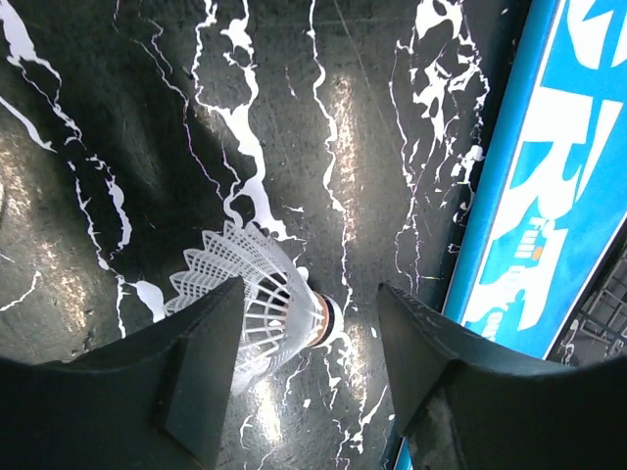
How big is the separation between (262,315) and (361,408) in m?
0.132

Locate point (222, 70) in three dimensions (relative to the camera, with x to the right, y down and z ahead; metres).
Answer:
(-0.033, -0.060, 0.136)

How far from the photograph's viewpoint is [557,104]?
0.691 feet

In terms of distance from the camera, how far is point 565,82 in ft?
0.677

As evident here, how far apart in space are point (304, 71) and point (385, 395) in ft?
0.726

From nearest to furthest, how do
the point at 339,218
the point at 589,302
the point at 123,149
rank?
the point at 123,149 < the point at 339,218 < the point at 589,302

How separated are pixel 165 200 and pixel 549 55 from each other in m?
0.194

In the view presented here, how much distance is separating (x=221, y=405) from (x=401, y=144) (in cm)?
14.0

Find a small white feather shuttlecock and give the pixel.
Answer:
[244, 293]

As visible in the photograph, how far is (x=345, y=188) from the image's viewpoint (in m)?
0.182

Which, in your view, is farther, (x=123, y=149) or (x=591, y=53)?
(x=591, y=53)

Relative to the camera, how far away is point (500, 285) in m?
0.259

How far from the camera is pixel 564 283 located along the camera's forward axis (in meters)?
0.306

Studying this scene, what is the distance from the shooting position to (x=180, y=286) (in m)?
0.161

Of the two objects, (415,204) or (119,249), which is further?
(415,204)

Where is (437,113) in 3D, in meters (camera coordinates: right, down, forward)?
(0.061, -0.063, 0.190)

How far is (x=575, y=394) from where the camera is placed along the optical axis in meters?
0.042

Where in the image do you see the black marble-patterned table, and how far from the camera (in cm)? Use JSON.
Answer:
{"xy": [322, 117], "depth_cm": 16.1}

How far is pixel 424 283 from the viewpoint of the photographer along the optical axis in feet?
0.789
